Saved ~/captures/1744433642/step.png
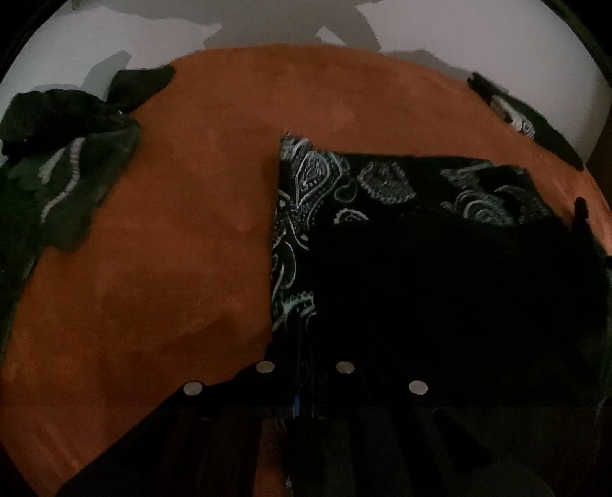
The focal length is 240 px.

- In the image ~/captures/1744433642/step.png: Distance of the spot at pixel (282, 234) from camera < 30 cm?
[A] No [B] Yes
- [B] Yes
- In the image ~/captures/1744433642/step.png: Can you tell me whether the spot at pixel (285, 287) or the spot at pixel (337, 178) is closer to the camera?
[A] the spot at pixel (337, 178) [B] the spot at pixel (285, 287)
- [B] the spot at pixel (285, 287)
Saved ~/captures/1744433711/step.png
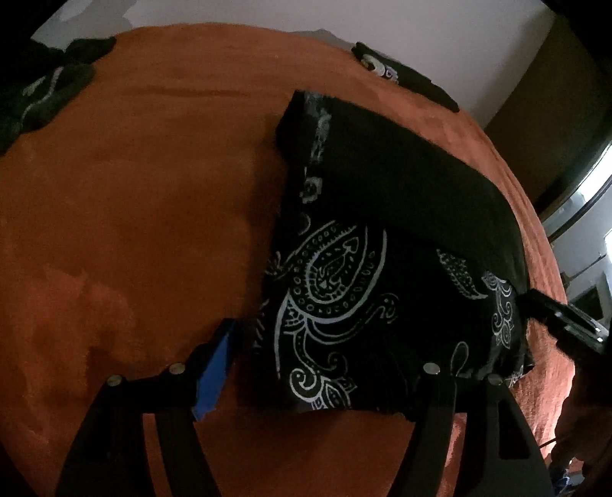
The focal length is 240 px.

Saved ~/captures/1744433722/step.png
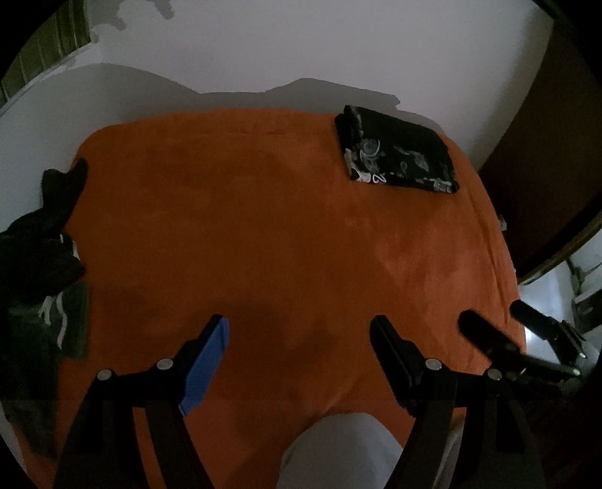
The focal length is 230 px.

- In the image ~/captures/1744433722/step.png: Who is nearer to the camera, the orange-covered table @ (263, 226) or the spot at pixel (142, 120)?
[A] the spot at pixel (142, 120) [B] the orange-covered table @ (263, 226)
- [B] the orange-covered table @ (263, 226)
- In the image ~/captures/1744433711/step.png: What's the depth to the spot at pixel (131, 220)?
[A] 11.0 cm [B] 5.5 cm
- [A] 11.0 cm
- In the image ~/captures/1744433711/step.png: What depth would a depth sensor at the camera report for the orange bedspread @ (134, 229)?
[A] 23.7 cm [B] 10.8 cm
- [B] 10.8 cm
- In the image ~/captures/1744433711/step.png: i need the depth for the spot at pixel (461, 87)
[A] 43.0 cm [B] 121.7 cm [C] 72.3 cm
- [C] 72.3 cm
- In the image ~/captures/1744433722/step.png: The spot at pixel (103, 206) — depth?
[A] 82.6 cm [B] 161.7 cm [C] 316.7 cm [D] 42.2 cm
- [D] 42.2 cm
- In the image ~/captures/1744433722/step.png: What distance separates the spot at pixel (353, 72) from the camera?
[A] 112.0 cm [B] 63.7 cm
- [B] 63.7 cm
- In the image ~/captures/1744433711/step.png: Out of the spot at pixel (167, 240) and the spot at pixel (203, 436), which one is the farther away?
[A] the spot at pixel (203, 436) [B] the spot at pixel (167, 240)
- [B] the spot at pixel (167, 240)
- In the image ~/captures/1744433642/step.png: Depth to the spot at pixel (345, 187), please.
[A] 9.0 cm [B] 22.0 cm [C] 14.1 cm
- [C] 14.1 cm
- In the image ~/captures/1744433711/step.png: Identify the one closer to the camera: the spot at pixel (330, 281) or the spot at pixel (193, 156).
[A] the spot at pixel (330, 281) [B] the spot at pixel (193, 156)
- [A] the spot at pixel (330, 281)
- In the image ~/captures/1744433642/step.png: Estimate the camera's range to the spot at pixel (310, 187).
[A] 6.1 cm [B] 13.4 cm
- [B] 13.4 cm
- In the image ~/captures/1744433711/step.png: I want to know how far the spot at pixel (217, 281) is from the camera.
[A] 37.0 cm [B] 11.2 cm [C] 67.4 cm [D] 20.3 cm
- [B] 11.2 cm
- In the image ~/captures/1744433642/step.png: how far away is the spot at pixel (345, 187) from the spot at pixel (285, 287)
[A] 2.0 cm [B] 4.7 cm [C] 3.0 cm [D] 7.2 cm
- [D] 7.2 cm
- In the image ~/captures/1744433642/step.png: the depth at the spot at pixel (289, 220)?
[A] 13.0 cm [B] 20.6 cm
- [A] 13.0 cm
